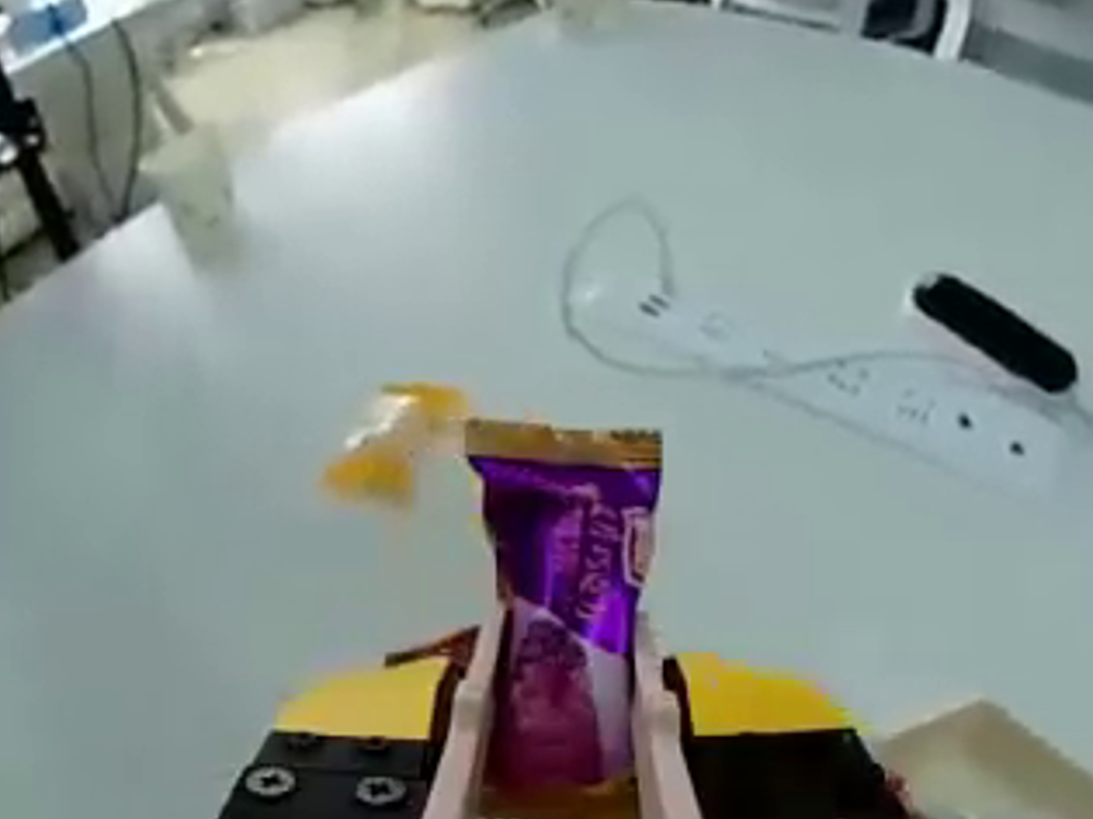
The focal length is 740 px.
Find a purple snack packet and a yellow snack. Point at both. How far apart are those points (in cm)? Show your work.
Purple snack packet: pixel (570, 497), depth ≈ 13.9 cm
Yellow snack: pixel (379, 463), depth ≈ 36.5 cm
Difference in the image plane ≈ 10.3 cm
Depth difference = 36.5 − 13.9 = 22.6 cm
Total distance = √(difference in the image plane² + depth difference²) = √(10.3² + 22.6²) = 24.8 cm
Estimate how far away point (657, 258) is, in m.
0.506
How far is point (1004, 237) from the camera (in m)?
0.492
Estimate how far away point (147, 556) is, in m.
0.338
